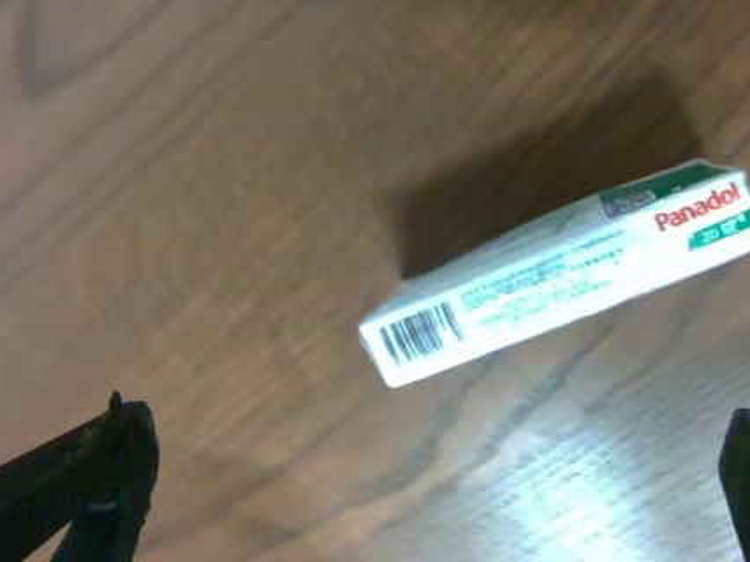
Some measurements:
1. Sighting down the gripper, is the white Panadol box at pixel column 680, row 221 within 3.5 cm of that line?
no
